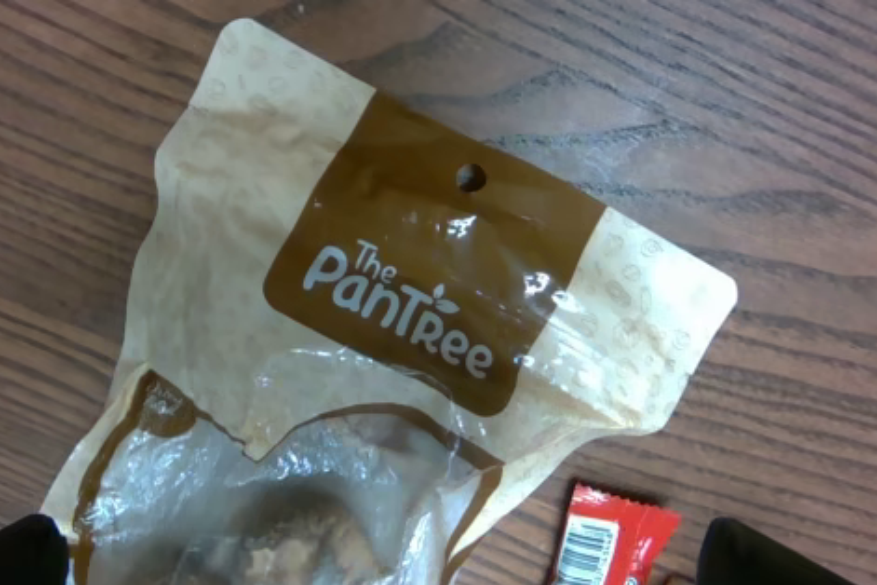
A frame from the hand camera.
Prompt: From the fingertips, how would one move along the gripper's axes to arrive at the tan PanTree snack bag located at (412, 323)? I need it in millimeters. No need to be exact. Count right and down and forward as positive.
Response: (11, -8, 69)

Prompt: Forward distance along the gripper's axis, fingertips to the printed barcode located at (589, 539)? I need it in millimeters. No need to be exact.
Response: 71

Prompt: Does reaching the printed barcode located at (589, 539) mean moving the hand left or right?
Response: right

